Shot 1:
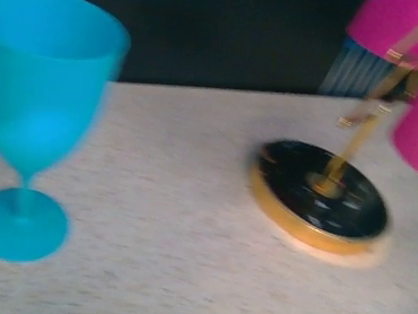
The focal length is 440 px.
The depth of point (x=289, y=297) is 36.9 centimeters.
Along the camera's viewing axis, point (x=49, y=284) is 29.3 centimeters out.
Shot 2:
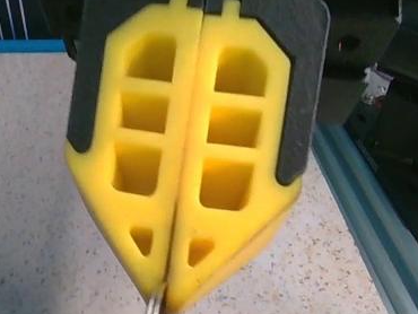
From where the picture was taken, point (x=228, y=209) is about 10.3 centimeters away.
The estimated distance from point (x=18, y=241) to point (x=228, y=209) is 25.0 centimeters.
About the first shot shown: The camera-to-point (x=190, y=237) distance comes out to 37.9 centimeters.
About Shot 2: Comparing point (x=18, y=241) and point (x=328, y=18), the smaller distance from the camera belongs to point (x=328, y=18).
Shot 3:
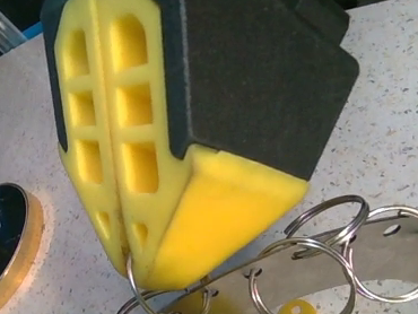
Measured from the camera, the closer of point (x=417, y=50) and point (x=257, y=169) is point (x=257, y=169).
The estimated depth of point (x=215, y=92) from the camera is 7.6 centimeters.
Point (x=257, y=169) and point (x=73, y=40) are 4.9 centimeters apart.
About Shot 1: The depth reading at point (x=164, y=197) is 40.7 centimeters.
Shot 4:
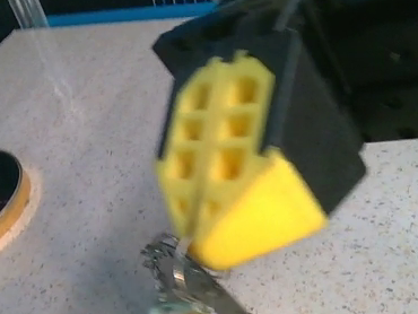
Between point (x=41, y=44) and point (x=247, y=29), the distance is 66.6 centimeters.
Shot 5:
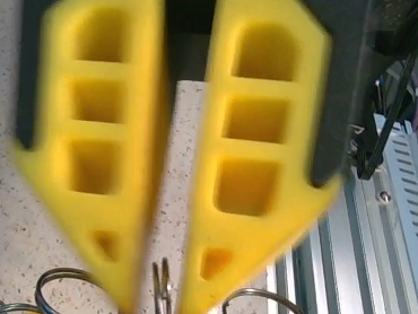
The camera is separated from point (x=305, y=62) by 7.9 centimeters.
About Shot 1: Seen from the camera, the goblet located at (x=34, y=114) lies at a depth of 22.0 centimeters.
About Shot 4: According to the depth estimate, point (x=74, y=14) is 82.2 centimeters from the camera.
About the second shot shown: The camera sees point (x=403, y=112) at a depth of 37.6 centimeters.
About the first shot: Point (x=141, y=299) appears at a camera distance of 31.2 centimeters.
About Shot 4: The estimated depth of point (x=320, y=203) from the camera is 13.6 centimeters.
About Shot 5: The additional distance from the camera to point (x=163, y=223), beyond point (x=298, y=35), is 22.3 centimeters.
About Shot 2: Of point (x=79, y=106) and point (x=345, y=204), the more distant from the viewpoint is point (x=345, y=204).
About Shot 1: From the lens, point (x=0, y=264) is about 29.0 centimeters away.
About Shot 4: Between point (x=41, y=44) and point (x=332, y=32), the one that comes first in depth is point (x=332, y=32).
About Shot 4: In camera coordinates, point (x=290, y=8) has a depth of 14.0 centimeters.
